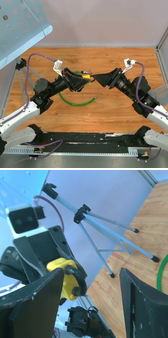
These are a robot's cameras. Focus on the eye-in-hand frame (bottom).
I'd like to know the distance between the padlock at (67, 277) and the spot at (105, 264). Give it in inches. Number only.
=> 19.4
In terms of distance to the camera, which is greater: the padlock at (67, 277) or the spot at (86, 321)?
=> spot at (86, 321)
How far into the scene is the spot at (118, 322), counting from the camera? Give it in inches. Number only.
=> 20.9
